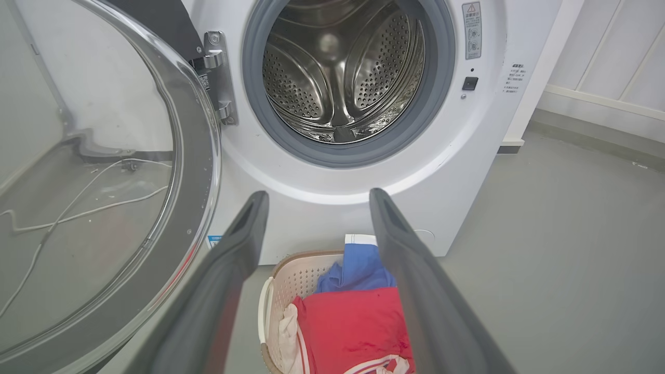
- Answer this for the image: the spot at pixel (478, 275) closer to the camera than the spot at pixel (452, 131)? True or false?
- false
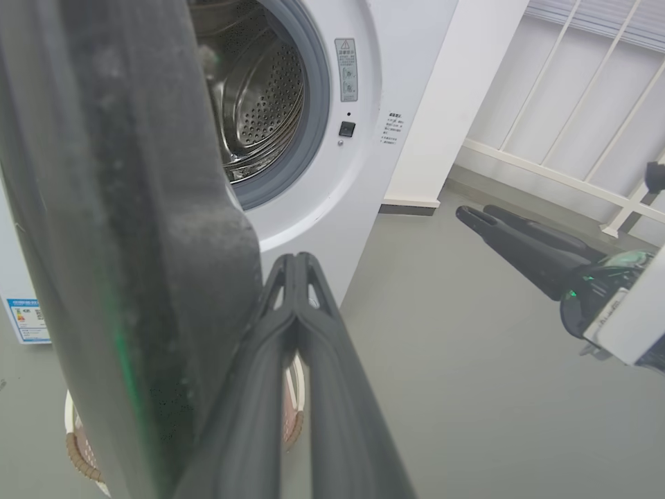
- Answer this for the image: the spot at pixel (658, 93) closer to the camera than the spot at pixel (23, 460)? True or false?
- false
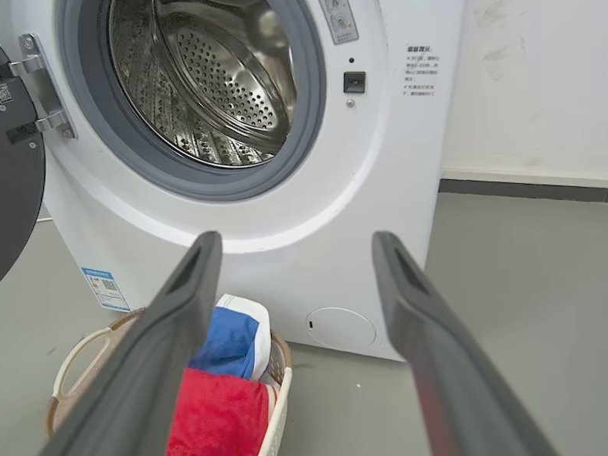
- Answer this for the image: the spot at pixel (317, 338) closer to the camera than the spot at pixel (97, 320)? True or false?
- true
